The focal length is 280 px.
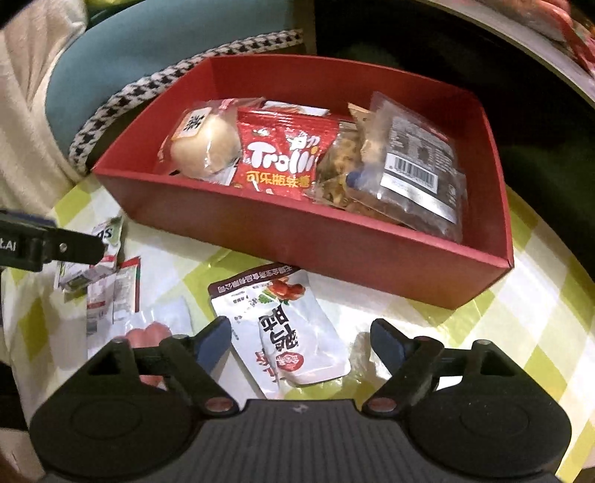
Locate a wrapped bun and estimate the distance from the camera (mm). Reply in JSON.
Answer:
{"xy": [208, 148], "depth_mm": 191}

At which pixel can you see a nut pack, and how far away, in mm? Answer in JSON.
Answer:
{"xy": [342, 163], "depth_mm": 193}

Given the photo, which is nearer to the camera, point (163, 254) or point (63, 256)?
point (63, 256)

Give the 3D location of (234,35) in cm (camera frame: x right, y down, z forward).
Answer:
(-7.6, -25.5, 23.5)

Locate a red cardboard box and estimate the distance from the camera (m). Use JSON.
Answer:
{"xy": [335, 241], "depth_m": 0.142}

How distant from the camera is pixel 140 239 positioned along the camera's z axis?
210 mm

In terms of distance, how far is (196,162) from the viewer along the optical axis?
195 mm

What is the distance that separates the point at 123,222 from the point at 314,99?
0.224 metres

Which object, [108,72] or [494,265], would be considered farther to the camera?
[108,72]

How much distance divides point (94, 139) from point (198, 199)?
0.578 feet

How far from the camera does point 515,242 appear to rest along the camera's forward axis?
0.184 metres

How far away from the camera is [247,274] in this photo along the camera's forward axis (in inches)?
7.00

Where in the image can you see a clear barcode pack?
(420, 171)

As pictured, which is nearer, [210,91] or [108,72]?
[108,72]

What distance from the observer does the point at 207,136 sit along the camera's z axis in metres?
0.190

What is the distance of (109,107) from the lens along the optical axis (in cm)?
19.0

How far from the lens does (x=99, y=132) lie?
0.661 ft

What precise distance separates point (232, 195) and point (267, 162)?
0.064 metres

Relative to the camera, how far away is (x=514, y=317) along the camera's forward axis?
0.513ft

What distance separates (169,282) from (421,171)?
0.195 m

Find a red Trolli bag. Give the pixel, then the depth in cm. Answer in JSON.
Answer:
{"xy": [279, 159], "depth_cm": 19.1}

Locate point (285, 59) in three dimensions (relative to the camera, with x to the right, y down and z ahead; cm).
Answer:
(-1.5, -19.3, 21.9)
